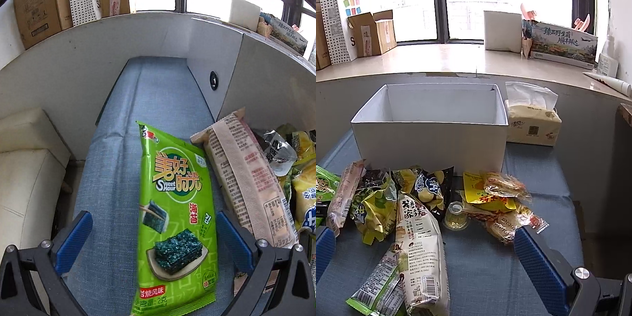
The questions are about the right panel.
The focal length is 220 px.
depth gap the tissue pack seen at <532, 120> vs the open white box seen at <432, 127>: 130 millimeters
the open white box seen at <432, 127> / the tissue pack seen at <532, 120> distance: 247 millimeters
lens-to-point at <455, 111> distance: 550 millimeters
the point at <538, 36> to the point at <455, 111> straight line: 513 millimeters
